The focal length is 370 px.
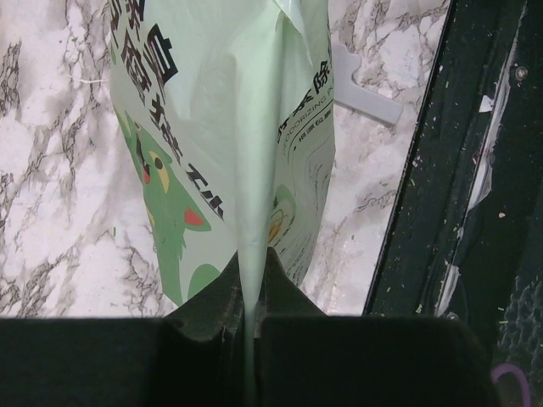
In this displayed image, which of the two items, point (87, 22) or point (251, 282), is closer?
point (251, 282)

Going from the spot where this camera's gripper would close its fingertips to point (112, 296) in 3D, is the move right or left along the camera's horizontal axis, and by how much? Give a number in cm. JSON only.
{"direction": "left", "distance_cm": 14.2}

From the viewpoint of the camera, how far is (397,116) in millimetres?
338

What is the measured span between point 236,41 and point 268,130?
0.97 inches

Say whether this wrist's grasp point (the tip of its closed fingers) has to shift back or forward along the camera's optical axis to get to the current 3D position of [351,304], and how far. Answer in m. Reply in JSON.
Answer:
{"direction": "forward", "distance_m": 0.194}

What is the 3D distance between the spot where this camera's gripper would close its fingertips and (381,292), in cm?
23.1

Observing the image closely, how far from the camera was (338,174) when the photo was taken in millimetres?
343

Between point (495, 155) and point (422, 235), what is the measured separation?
102 mm

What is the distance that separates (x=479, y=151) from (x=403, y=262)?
0.127 metres

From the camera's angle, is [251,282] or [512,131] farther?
[512,131]

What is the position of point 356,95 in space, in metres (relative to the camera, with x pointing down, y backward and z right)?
(-0.099, -0.337, 0.079)

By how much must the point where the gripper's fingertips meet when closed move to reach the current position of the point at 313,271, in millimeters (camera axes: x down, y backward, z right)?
(43, -193, 45)

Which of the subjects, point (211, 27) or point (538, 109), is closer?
point (211, 27)

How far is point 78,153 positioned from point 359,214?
0.267 metres

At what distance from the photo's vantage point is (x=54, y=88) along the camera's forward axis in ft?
1.119

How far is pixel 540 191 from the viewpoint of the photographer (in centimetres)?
34.2

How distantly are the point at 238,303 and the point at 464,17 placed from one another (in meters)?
0.378

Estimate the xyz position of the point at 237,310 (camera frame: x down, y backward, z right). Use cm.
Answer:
(2.5, -8.4, -0.8)

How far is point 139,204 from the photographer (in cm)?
34.1

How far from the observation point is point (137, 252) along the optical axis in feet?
1.118

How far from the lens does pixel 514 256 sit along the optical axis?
34.1cm

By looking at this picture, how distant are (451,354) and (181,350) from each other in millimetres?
28

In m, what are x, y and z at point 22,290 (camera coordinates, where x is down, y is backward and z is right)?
(0.081, -0.340, -0.232)

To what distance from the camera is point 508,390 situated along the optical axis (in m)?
0.339

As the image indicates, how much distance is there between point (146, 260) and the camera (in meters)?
0.341
